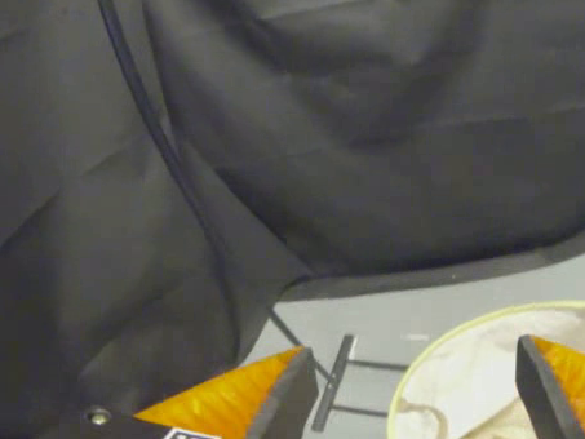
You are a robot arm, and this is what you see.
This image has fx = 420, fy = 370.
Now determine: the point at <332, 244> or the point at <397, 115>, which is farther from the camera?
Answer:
point at <332, 244>
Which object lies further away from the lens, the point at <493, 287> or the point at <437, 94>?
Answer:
point at <493, 287>
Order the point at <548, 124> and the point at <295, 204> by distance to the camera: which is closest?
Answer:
point at <548, 124>
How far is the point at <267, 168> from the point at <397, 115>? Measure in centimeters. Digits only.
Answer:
36.4
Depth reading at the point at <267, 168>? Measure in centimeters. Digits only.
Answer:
105.1
